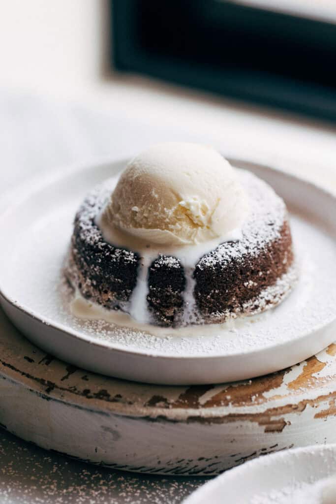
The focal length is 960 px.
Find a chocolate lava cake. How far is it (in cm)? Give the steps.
Pixel: (213, 272)
Edge pixels: (66, 270), (291, 260)
Apparent span = √((291 − 66)² + (270 − 260)²) = 225 px
Physical span ≈ 8.5 cm
Depth = focal length × physical span / apparent span = 960 × 8.5 / 225 = 36.3 cm
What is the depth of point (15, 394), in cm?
33.1
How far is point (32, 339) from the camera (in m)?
0.34
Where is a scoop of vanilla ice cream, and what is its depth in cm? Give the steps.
Pixel: (177, 195)
Edge pixels: (107, 202), (244, 191)
Apparent span = √((244 − 107)² + (202 − 191)²) = 137 px
Physical span ≈ 5.1 cm
Depth = focal length × physical span / apparent span = 960 × 5.1 / 137 = 35.7 cm
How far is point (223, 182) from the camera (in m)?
0.36
